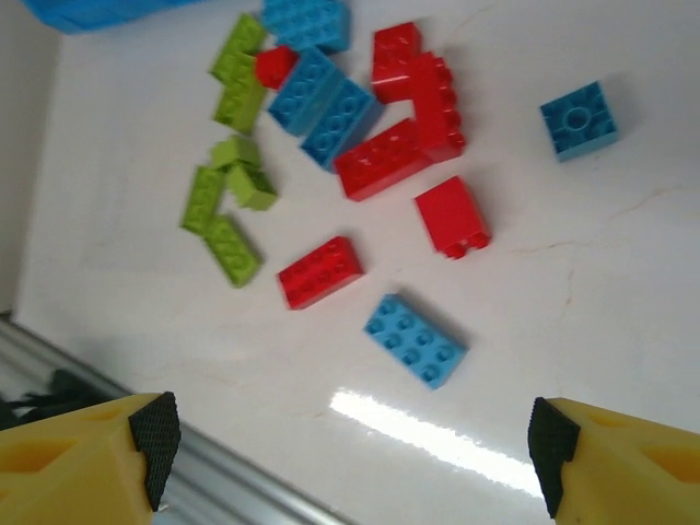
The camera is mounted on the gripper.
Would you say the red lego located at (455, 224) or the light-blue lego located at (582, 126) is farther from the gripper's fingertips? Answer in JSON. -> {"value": "light-blue lego"}
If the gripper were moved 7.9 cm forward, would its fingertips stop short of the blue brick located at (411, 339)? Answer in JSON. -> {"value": true}
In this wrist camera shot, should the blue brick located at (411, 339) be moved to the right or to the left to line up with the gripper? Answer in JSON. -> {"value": "left"}
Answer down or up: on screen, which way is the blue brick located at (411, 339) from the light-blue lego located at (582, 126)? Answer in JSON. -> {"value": "down"}
